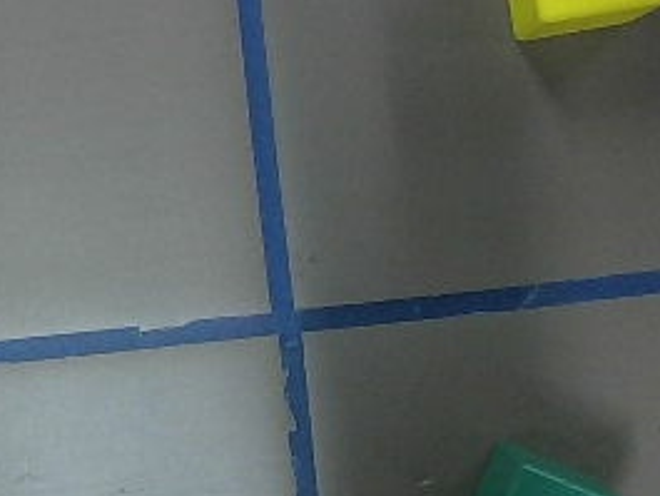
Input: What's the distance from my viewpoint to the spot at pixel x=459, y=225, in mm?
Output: The spot at pixel x=459, y=225 sits about 491 millimeters away.
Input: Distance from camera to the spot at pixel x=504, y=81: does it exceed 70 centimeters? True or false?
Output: false
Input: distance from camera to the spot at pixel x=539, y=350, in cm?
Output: Maybe 49.5 centimeters.
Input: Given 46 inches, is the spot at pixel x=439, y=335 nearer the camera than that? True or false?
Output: true
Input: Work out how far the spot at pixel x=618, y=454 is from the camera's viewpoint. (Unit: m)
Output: I'd estimate 0.498 meters.
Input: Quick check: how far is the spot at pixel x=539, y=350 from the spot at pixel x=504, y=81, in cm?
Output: Close to 11.4 centimeters.
